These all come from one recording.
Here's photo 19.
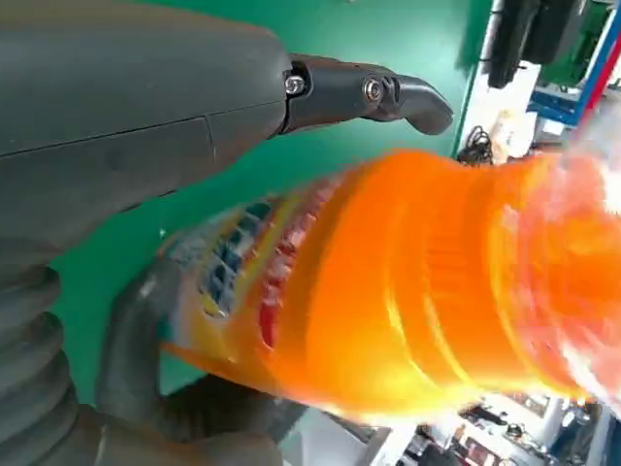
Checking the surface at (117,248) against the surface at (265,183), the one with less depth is the surface at (117,248).
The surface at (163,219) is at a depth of 342 millimetres.
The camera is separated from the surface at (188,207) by 358 millimetres.
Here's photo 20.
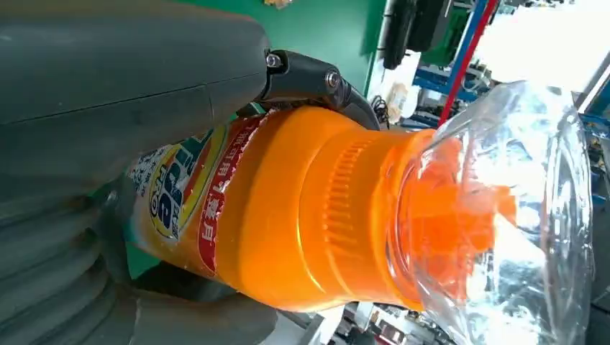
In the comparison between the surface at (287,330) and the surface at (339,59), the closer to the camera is the surface at (339,59).
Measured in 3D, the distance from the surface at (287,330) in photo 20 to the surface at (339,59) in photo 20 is 1258 millimetres.
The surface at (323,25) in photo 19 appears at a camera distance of 392 millimetres.
